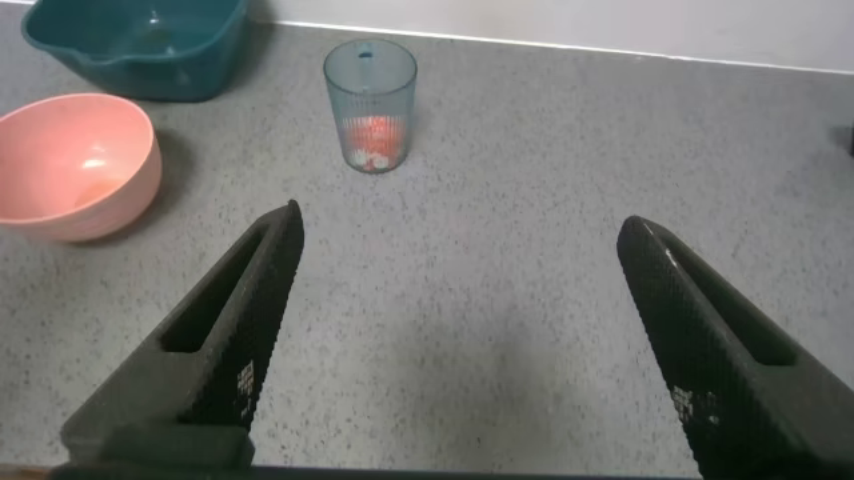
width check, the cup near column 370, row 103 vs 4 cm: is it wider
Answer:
Yes.
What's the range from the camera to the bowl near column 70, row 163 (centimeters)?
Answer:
41.3 cm or so.
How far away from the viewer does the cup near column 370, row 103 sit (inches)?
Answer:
Depth: 14.8 in.
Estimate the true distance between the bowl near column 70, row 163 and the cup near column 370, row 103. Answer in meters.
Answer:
Straight line: 0.300 m.
